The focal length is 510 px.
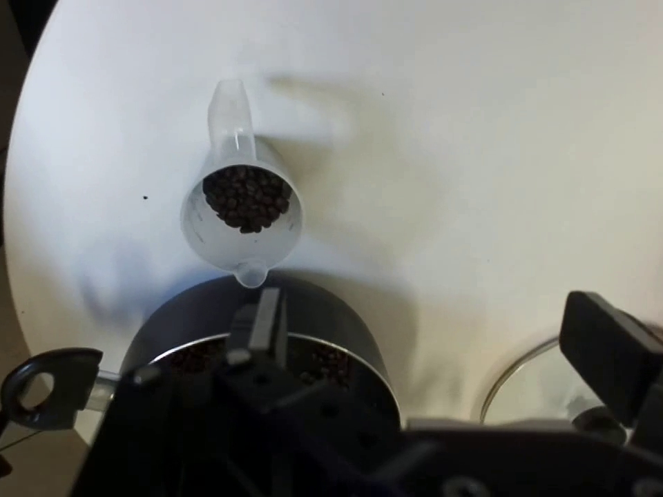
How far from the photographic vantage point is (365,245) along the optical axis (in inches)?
18.21

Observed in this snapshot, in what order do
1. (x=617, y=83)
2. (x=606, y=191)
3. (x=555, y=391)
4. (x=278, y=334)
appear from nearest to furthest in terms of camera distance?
(x=278, y=334) < (x=617, y=83) < (x=606, y=191) < (x=555, y=391)

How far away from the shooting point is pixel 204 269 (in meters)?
0.449

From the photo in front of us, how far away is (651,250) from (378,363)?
0.313 meters

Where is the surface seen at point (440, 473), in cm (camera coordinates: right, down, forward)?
(1.6, 3.4, 7.5)

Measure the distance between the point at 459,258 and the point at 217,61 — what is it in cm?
27.8

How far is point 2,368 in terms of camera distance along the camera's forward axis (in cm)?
144.4

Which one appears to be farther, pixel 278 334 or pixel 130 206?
pixel 130 206

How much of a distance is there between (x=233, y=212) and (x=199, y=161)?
0.054 metres

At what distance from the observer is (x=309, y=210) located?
1.433 ft

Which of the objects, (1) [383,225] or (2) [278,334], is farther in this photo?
(1) [383,225]

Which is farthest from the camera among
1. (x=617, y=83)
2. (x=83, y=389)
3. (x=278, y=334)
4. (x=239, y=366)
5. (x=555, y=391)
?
(x=555, y=391)

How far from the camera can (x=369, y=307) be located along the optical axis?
499 millimetres

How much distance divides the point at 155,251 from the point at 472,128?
0.287 metres

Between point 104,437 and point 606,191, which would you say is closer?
point 104,437

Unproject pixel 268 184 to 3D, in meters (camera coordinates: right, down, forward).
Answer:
(-0.046, -0.047, 0.375)

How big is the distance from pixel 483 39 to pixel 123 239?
330 mm

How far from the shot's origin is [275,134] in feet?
1.311

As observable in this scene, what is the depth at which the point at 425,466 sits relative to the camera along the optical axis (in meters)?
0.077

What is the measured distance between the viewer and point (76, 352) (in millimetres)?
362

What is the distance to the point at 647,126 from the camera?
1.461 feet

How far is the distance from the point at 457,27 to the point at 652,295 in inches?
14.72

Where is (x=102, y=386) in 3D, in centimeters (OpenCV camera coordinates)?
(-17.5, 10.6, 38.5)
